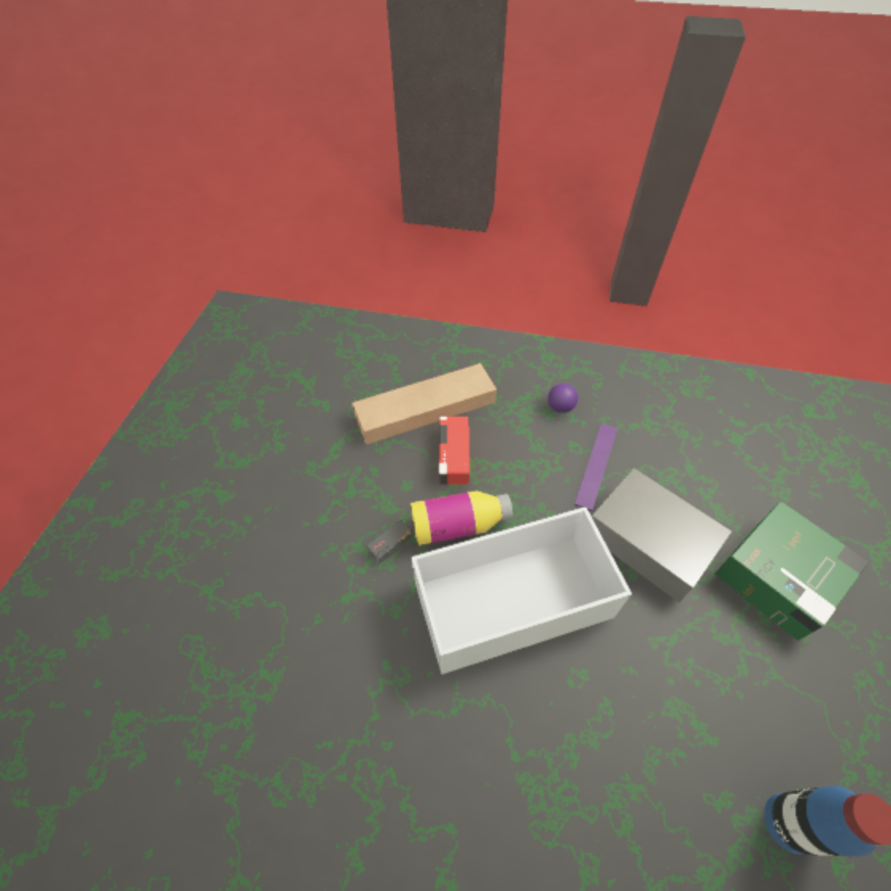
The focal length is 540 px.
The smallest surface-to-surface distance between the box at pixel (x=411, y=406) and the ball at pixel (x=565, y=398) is 71 mm.
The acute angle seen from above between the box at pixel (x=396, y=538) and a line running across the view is 43°.
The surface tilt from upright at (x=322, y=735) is 90°.
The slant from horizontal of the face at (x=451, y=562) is 90°.
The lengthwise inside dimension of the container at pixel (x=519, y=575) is 189 mm.
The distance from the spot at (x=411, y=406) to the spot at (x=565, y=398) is 207 mm.
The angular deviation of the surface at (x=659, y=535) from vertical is 90°.
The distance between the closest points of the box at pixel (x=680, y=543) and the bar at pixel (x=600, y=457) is 10 mm.
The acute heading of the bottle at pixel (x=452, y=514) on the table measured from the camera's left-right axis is 12°.
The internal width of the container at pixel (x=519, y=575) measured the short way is 95 mm.
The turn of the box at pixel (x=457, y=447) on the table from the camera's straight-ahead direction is 1°.
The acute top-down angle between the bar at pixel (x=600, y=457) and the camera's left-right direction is 67°.
